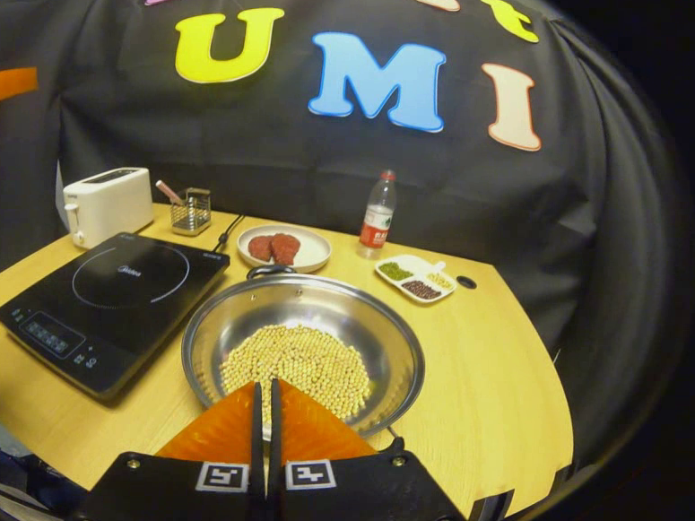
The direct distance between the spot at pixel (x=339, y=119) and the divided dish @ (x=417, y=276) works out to 46.0 cm.
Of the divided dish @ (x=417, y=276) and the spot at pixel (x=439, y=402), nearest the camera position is the spot at pixel (x=439, y=402).
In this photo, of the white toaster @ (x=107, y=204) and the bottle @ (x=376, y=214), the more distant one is the bottle.
